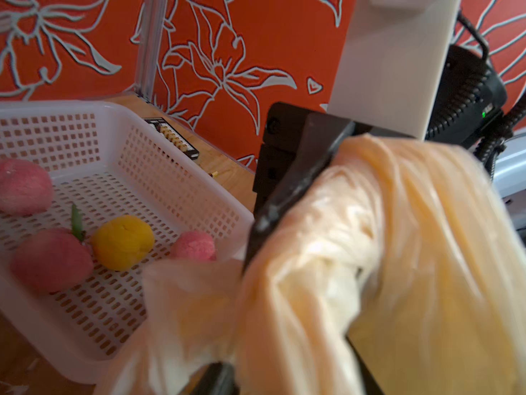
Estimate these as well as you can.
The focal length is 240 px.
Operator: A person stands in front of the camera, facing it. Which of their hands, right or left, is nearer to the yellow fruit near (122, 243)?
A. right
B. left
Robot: A. right
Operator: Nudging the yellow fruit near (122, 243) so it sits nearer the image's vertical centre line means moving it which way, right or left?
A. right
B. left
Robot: A. right
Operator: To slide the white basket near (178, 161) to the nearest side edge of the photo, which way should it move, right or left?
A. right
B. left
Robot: B. left
